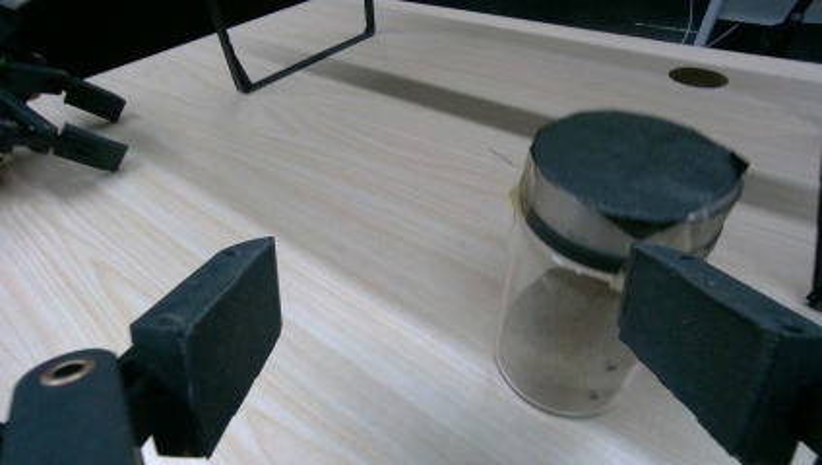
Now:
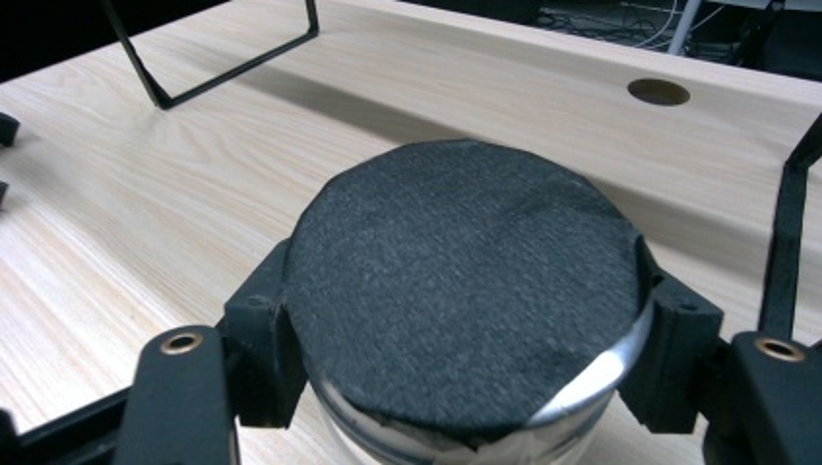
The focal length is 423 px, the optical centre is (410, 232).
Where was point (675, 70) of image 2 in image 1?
[712, 60]
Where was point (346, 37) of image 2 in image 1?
[399, 36]
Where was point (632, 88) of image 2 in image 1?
[673, 74]
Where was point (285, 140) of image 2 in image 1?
[361, 116]
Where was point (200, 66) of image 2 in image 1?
[270, 60]
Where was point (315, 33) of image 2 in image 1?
[371, 33]
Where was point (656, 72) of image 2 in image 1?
[693, 62]
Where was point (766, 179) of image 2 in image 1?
[809, 144]
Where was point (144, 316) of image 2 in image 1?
hidden
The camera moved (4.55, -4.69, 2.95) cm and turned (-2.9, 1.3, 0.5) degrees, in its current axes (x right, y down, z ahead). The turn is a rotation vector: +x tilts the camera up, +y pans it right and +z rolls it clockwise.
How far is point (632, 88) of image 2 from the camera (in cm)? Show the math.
In image 1: (673, 74)
Lens distortion: small
Without the rotation = (673, 74) rotated by (2.9, -1.3, -0.5) degrees = (664, 49)
Shift in y = 49 − 88 = -39 px
Pixels from centre = 49 − 232 = -183 px
Depth = (focal length × move down − pixels from centre × move ahead) / shift = (423 × (-4.69) − (-183) × 2.95) / (-39) = (-1983.87 − (-539.85)) / (-39) = -1444.02 / (-39) = 37.0 cm
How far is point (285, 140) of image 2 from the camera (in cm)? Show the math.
In image 1: (361, 116)
Lens distortion: small
Without the rotation = (361, 116) rotated by (2.9, -1.3, -0.5) degrees = (349, 93)
Shift in x = 349 − 285 = 64 px
Pixels from centre = 349 − 410 = -61 px
Depth = (focal length × move right − pixels from centre × move ahead) / shift = (423 × 4.55 − (-61) × 2.95) / 64 = (1924.65 − (-179.95)) / 64 = 2104.6 / 64 = 32.9 cm
